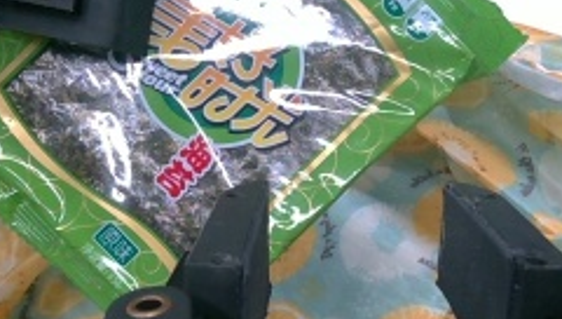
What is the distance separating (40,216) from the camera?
0.510 feet

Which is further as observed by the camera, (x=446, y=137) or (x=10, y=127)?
(x=446, y=137)

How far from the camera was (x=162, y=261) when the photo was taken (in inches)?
6.06

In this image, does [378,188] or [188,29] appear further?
[378,188]

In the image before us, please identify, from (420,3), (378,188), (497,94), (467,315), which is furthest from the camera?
(378,188)

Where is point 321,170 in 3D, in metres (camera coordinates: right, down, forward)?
(0.012, 0.003, 0.151)

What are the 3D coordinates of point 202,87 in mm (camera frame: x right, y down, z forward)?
(-23, -21, 157)

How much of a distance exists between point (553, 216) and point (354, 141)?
0.09 m

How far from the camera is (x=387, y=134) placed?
0.492 ft

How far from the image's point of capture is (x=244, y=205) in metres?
0.09

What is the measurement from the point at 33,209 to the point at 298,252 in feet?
0.39

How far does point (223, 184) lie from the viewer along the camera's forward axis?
155 millimetres

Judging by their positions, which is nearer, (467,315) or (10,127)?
(467,315)

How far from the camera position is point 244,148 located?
0.15 meters

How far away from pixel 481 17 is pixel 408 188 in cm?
11.5

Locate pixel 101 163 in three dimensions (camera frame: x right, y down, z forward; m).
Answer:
(-0.054, 0.001, 0.158)

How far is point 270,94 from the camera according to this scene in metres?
0.15

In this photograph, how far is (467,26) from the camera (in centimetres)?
15.3

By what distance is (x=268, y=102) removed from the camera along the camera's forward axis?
15.5 centimetres

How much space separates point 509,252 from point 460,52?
96mm

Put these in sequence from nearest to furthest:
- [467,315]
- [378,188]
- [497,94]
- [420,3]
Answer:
1. [467,315]
2. [420,3]
3. [497,94]
4. [378,188]

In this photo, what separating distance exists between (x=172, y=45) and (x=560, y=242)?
0.452ft

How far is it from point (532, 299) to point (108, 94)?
0.430ft
